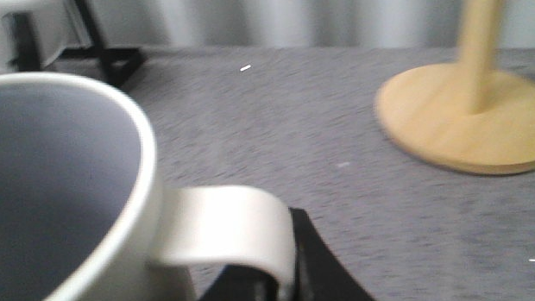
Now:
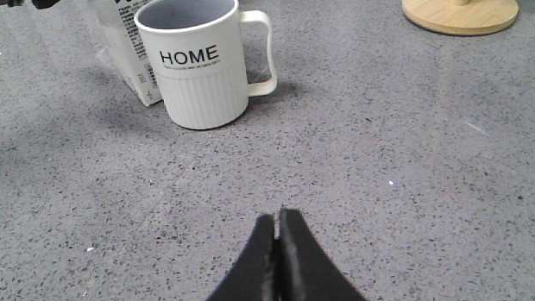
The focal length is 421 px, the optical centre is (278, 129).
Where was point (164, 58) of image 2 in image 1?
out of view
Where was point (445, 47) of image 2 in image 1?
[474, 205]
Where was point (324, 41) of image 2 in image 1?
hidden
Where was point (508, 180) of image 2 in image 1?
out of view
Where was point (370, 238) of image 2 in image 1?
out of view
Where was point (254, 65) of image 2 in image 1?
hidden
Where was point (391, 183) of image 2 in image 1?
out of view
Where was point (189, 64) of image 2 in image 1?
out of view
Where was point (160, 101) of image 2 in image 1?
out of view
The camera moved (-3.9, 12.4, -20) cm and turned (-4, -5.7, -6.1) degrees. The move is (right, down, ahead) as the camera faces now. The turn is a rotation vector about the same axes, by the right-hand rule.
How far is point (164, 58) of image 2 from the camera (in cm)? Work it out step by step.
Same point in image 1: out of view, so can't triangulate
Depth ≈ 30.9 cm
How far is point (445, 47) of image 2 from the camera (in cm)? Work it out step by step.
Same point in image 1: (474, 205)
Lens distortion: small
With the camera's turn undone = (474, 205) rotated by (4, 5.7, 6.1) degrees = (517, 202)
Parallax in y = 202 - 47 = 155 px
Pixels from centre = 202 - 129 = 73 px
Depth = (focal length · move down - pixels from centre · move ahead) / parallax = (421 · 12.4 - 73 · (-20)) / 155 = (5220.4 - (-1460)) / 155 = 6680.4 / 155 = 43.1 cm
